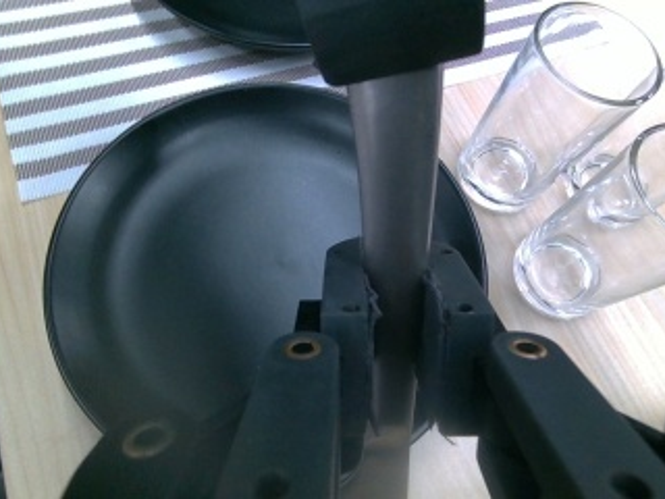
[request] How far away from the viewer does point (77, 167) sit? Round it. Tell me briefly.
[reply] 0.27 m.
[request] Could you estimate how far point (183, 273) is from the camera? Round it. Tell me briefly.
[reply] Estimated at 0.23 m.
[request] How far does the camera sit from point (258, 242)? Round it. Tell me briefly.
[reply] Point (258, 242) sits about 0.25 m away.
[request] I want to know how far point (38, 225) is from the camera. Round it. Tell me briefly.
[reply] 0.25 m.
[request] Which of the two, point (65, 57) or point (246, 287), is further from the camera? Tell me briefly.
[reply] Point (65, 57) lies farther out.
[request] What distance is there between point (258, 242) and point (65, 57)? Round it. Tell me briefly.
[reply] Just about 0.19 m.
